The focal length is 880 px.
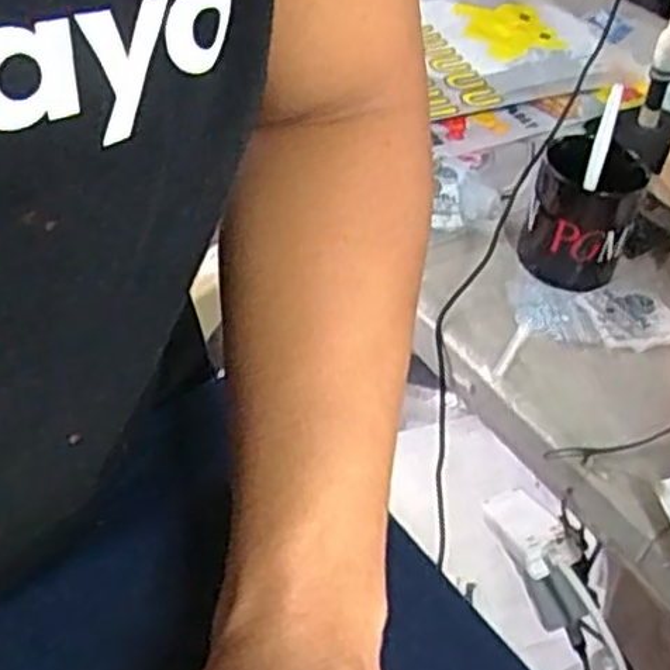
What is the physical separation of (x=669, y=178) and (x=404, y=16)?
54.7 centimetres

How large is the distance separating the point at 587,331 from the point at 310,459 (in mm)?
415

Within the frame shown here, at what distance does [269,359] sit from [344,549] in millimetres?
71

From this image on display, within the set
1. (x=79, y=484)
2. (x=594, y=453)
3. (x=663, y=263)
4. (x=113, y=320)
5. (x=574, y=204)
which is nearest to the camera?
(x=113, y=320)

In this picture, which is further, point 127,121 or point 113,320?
point 113,320

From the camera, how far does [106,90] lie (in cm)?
21.2

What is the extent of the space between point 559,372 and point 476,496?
34.8 centimetres

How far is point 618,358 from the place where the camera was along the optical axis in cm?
65.7

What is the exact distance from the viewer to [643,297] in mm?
697

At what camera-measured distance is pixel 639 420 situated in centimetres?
62.1

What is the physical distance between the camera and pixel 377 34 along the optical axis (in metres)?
0.32

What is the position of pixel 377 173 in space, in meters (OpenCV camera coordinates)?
(0.017, -0.063, 0.339)

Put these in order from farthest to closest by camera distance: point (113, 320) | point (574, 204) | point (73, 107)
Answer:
1. point (574, 204)
2. point (113, 320)
3. point (73, 107)

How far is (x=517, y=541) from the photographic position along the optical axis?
0.65 m

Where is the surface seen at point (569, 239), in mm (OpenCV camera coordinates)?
(182, -74, 676)

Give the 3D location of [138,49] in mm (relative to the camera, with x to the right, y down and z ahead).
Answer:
(-48, -70, 213)

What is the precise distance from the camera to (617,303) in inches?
27.15

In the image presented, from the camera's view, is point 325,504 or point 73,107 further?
point 325,504

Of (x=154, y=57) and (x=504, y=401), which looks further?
(x=504, y=401)

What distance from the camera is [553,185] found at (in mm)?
674

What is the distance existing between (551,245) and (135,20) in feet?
1.74

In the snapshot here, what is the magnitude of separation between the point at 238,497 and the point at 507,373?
0.34 meters

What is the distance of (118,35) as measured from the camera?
20.6cm
